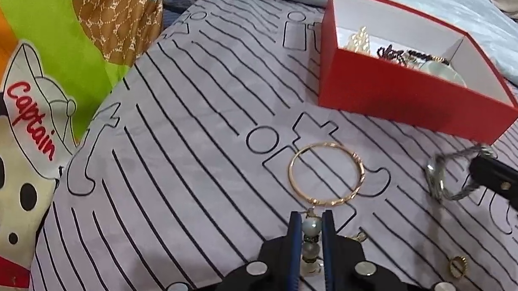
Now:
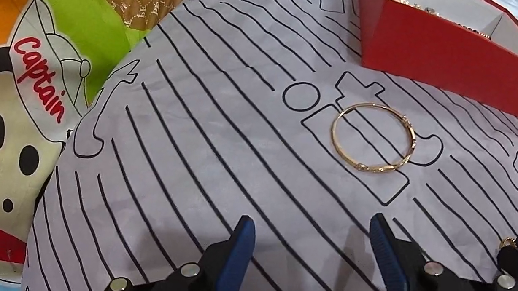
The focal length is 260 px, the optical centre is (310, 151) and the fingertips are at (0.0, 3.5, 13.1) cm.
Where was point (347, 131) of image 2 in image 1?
[302, 170]
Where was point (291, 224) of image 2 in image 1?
[255, 252]
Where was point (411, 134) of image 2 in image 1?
[360, 169]
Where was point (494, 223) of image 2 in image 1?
[440, 244]
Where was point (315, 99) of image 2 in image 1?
[274, 141]
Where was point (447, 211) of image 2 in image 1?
[392, 236]
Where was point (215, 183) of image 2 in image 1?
[192, 219]
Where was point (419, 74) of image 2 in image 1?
[372, 110]
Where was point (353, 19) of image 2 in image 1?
[313, 56]
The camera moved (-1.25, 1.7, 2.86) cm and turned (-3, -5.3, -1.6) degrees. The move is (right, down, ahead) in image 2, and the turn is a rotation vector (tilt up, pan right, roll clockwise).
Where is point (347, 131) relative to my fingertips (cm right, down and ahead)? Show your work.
Match in image 1: (302, 170)
Lens distortion: small
Corrected for the turn = (302, 170) rotated by (3, 5.3, 1.6) degrees = (326, 156)
Disparity in y = 156 - 131 = 25 px
Pixels from centre = 156 - 151 = 5 px
Depth = (focal length × move down - pixels from centre × move ahead) / disparity = (260 × 1.7 - 5 × 2.86) / 25 = (442 - 14.3) / 25 = 427.7 / 25 = 17.1 cm
Right of the camera = (x - centre x) × depth / focal length = (347 - 310) × 17.1 / 260 = 2.4 cm
Down from the camera = (y - centre y) × depth / focal length = (131 - 151) × 17.1 / 260 = -1.3 cm
From the fingertips = (right, down, depth) - fingertips = (2.4, -1.3, 17.1) - (0.0, 3.5, 13.1) = (2.4, -4.8, 4.0) cm
If I closed now, would that point be between the fingertips? no
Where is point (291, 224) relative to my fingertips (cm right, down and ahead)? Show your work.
Match in image 1: (255, 252)
Lens distortion: too large to triangulate
Depth ≈ 13.1 cm
Right of the camera = (x - centre x) × depth / focal length = (291 - 310) × 13.1 / 260 = -1.0 cm
Down from the camera = (y - centre y) × depth / focal length = (224 - 151) × 13.1 / 260 = 3.7 cm
From the fingertips = (right, down, depth) - fingertips = (-1.0, 3.7, 13.1) - (0.0, 3.5, 13.1) = (-1.0, 0.2, 0.0) cm
If I closed now, would that point be between the fingertips? yes
